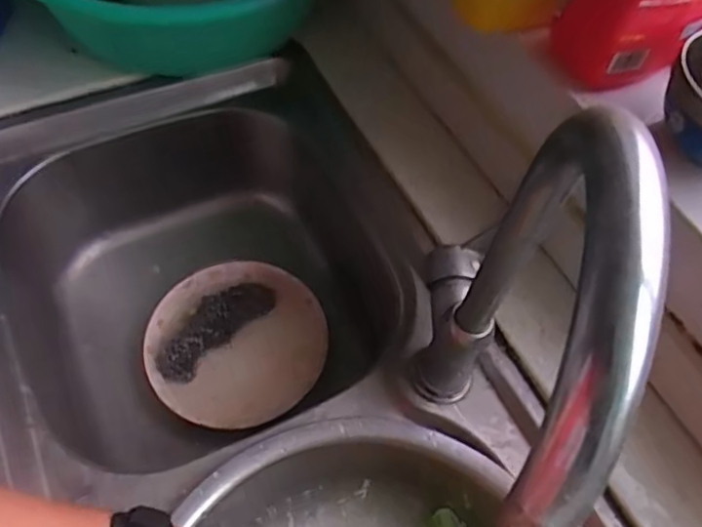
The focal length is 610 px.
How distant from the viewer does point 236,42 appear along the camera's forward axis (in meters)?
0.591

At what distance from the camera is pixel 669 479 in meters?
0.445

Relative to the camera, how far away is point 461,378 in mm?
468

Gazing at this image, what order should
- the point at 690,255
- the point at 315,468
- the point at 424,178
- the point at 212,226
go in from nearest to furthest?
the point at 690,255 < the point at 315,468 < the point at 424,178 < the point at 212,226

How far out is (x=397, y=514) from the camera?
503 mm

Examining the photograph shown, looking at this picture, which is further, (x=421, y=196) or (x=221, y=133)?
(x=221, y=133)

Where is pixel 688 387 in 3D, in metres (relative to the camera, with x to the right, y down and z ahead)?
(0.251, 0.093, 0.450)

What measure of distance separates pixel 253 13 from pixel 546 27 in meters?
0.250

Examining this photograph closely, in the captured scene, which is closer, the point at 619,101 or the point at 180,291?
the point at 619,101

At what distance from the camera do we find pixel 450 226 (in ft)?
1.920

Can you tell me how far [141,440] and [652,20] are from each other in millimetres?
626

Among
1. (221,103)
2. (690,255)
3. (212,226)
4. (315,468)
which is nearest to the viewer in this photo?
(690,255)

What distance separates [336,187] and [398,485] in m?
0.375

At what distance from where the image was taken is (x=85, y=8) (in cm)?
51.7

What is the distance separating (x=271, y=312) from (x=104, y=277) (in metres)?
0.200

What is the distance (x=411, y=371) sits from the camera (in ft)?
1.639

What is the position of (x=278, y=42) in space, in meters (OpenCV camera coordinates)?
(-0.077, -0.233, 0.639)

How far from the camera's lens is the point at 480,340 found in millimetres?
413

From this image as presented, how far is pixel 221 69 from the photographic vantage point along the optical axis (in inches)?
25.38

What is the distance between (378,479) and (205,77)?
0.445 metres

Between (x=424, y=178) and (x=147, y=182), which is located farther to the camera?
(x=147, y=182)

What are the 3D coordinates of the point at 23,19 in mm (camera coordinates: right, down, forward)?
(-335, -250, 620)

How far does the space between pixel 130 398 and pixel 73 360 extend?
7.5cm
